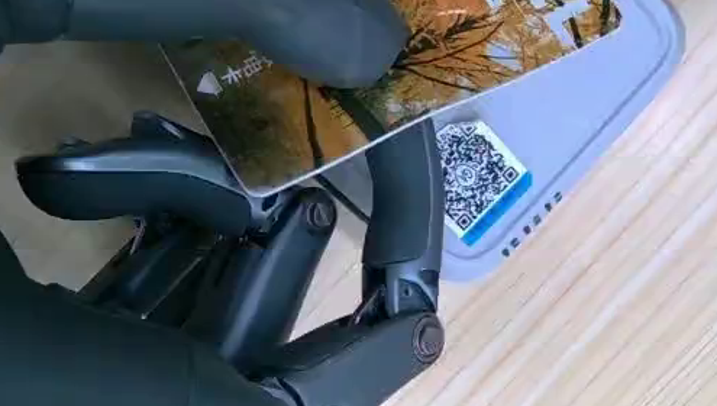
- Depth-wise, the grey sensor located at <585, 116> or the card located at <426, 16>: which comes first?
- Looking at the grey sensor located at <585, 116> and the card located at <426, 16>, what sits nearer the lens is the card.
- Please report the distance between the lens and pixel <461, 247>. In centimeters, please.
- Looking through the camera, pixel <461, 247> is about 15.5 centimeters away.
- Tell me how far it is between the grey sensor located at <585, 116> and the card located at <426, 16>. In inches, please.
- Straight-line distance, the grey sensor located at <585, 116> to the card located at <426, 16>: 2.2 inches.
